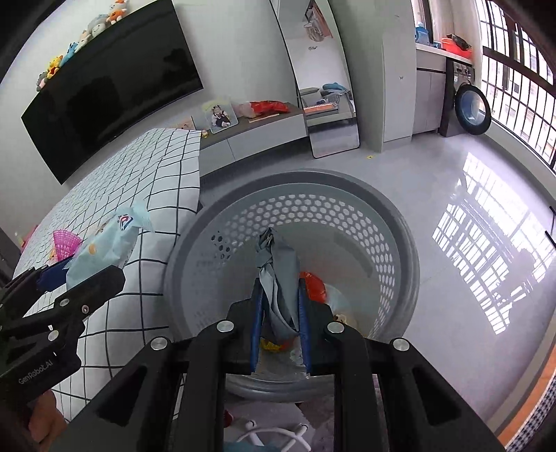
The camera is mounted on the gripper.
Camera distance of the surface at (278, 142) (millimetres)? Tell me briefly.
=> From where the picture was taken, the surface at (278, 142) is about 1361 millimetres away.
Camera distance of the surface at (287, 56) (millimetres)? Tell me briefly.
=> From where the picture was taken, the surface at (287, 56) is about 1087 millimetres away.
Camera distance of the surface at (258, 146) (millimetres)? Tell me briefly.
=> From where the picture was taken, the surface at (258, 146) is about 1345 millimetres away.
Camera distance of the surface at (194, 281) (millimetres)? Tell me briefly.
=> From where the picture was taken, the surface at (194, 281) is about 246 millimetres away.
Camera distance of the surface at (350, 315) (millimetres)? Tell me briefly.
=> From where the picture was taken, the surface at (350, 315) is about 342 millimetres away.
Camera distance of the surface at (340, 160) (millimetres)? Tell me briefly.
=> From where the picture was taken, the surface at (340, 160) is about 1452 millimetres away.
